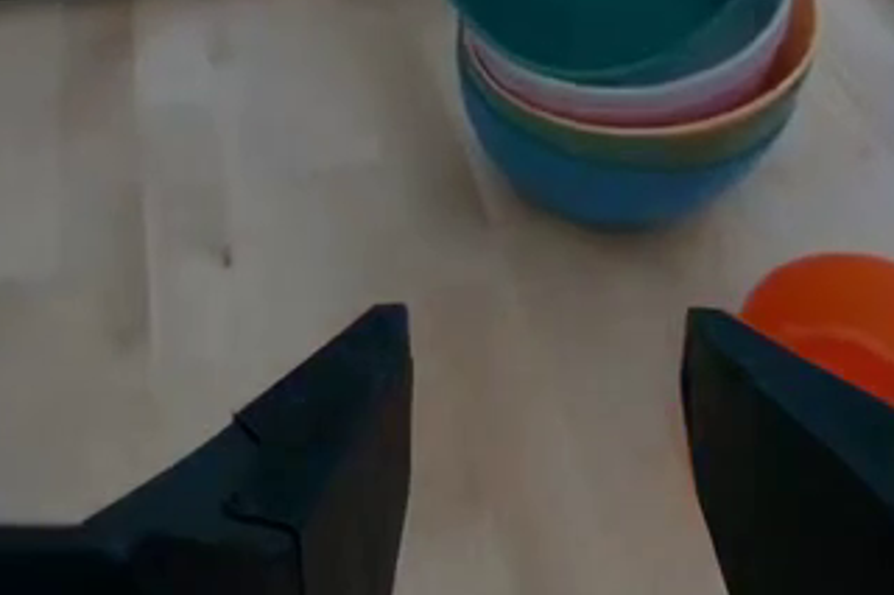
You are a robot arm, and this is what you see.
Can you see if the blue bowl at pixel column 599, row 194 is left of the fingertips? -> nope
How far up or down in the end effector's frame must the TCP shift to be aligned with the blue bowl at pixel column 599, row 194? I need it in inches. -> Down by 3.6 in.
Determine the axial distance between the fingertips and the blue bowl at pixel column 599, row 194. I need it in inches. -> 11.6 in.
